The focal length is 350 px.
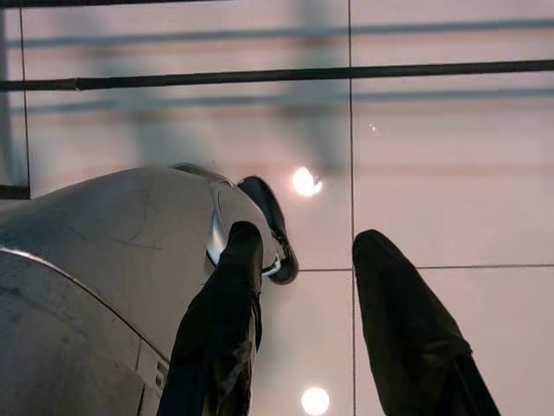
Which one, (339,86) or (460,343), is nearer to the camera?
(460,343)

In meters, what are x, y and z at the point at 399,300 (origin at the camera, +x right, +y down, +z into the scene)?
(0.025, 0.019, 0.071)

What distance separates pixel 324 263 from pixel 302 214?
85 mm

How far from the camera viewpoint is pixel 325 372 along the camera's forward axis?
572mm

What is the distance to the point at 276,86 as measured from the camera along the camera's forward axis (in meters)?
0.544

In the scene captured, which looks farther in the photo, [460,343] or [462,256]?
[462,256]

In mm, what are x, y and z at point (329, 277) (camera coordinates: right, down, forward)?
(83, 116, 560)

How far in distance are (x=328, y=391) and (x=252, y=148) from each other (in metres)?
0.415

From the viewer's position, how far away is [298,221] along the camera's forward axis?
559mm

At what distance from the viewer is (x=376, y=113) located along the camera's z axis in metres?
0.543

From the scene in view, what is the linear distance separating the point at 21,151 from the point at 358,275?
65.7 cm

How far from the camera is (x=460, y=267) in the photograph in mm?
560

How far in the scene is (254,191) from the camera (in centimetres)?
54.5

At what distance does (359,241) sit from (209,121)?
0.492 meters

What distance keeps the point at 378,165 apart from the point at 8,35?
620 millimetres

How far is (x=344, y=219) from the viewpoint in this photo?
0.557 m

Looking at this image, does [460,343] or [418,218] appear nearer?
[460,343]

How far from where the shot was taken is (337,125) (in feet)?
1.796

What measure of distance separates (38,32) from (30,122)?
14.2 cm

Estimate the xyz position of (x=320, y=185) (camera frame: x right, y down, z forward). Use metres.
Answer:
(0.068, -0.031, 0.555)

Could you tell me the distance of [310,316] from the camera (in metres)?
0.565
